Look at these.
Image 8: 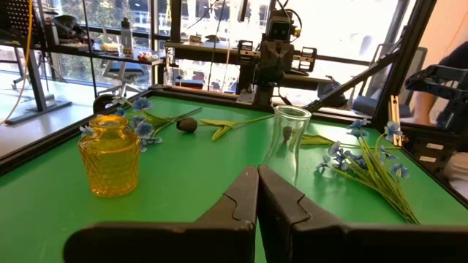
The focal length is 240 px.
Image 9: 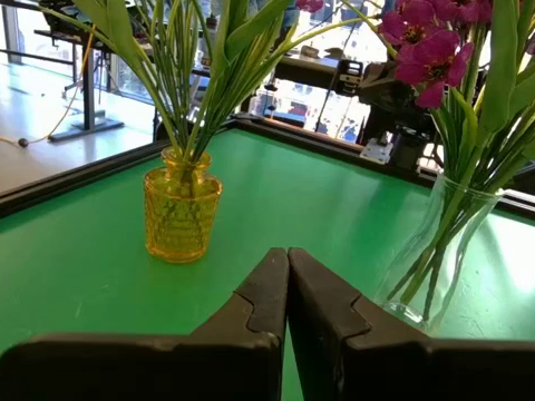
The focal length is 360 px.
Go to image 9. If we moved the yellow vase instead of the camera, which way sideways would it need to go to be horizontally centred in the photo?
right
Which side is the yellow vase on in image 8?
left
